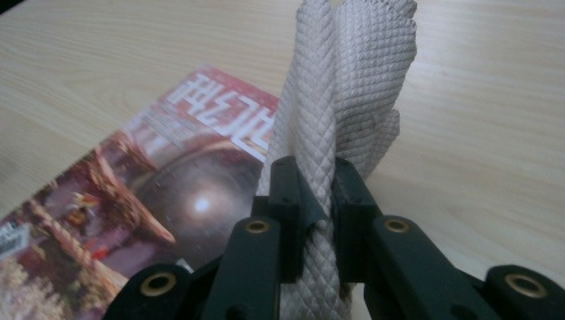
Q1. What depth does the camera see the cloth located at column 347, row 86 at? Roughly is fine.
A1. around 4 in

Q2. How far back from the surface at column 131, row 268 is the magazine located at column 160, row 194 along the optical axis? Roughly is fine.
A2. around 1 in

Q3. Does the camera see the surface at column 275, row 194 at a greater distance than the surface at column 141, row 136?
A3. no

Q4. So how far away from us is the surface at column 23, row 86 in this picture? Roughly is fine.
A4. around 13 in

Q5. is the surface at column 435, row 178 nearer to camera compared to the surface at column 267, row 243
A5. no

